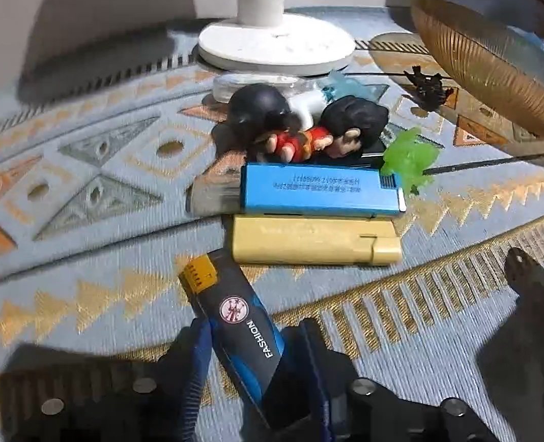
Point to the black-and-blue lighter. It may not be in the frame, in which case answer "absent".
(243, 333)
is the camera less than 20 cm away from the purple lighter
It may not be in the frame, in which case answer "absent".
absent
What depth does the camera see point (277, 370) at?
approximately 10.7 cm
At which pixel can you see the yellow lighter, and how far away, in cm? It may not be in the frame, in which case answer "absent".
(314, 241), 13.9 cm
